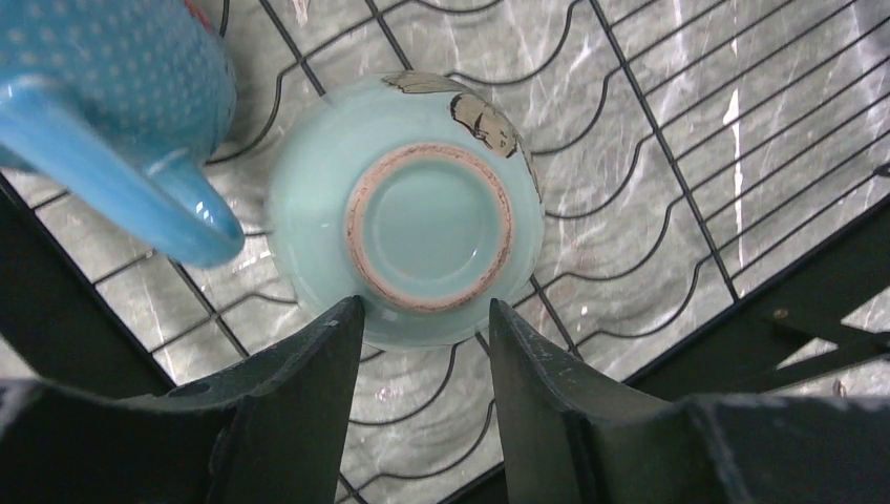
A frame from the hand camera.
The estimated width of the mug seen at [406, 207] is 8.8 cm.
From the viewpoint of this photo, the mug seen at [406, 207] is 13.1 cm away.
